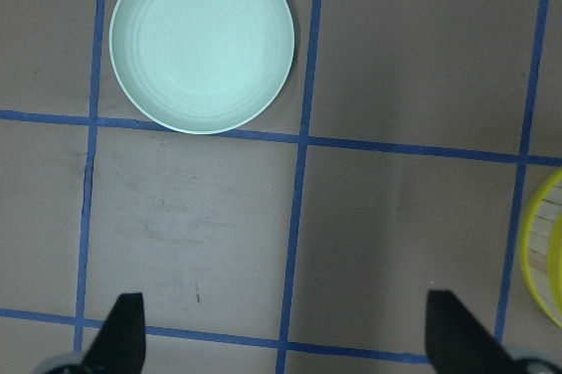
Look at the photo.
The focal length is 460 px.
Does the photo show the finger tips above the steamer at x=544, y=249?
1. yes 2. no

2. no

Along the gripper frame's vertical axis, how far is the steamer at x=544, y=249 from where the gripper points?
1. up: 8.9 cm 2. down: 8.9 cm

2. down: 8.9 cm

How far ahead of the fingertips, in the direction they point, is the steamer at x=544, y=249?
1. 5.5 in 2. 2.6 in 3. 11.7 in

3. 11.7 in

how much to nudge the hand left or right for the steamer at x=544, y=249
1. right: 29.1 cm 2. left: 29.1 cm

1. right: 29.1 cm

